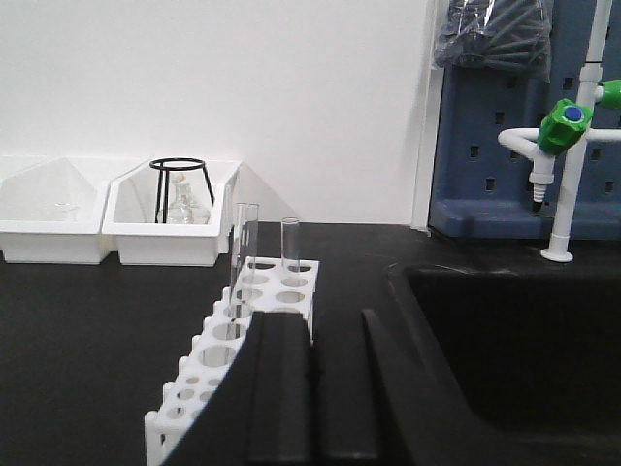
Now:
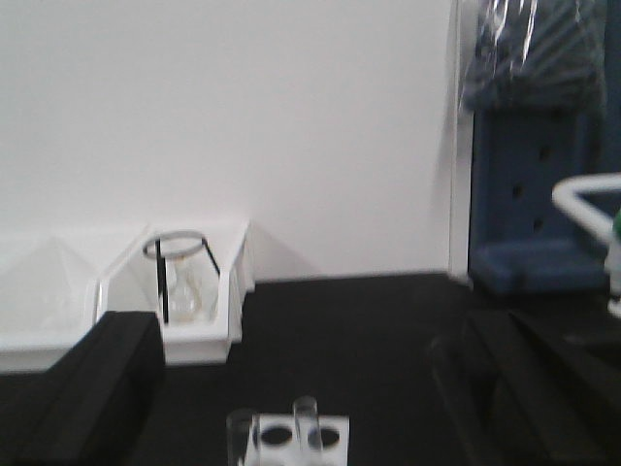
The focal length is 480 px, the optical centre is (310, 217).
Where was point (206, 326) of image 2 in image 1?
[199, 226]
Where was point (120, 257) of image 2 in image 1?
[126, 172]
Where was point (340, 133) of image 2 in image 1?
[327, 89]
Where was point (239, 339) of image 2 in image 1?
[226, 251]
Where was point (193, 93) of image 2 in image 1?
[203, 41]
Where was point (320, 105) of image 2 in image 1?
[312, 62]
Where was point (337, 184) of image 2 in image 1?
[321, 135]
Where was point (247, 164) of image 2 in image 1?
[244, 109]
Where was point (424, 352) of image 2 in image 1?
[384, 267]
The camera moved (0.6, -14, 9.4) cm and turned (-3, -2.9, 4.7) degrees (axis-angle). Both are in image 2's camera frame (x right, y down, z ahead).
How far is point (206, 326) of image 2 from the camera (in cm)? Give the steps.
In image 1: (199, 226)
Lens distortion: small
Without the rotation = (199, 226) rotated by (3, 2.9, -4.7) degrees = (224, 209)
Shift in y = 209 - 326 = -117 px
Pixels from centre = 209 - 217 = -8 px
Depth = (focal length × move down - pixels from centre × move ahead) / shift = (480 × (-14) - (-8) × 9.4) / (-117) = (-6720 - (-75.2)) / (-117) = -6644.8 / (-117) = 56.8 cm
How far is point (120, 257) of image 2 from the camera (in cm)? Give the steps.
In image 1: (126, 172)
Lens distortion: small
Without the rotation = (126, 172) rotated by (3, 2.9, -4.7) degrees = (148, 162)
Shift in y = 162 - 257 = -95 px
Pixels from centre = 162 - 217 = -55 px
Depth = (focal length × move down - pixels from centre × move ahead) / shift = (480 × (-14) - (-55) × 9.4) / (-95) = (-6720 - (-517)) / (-95) = -6203 / (-95) = 65.3 cm
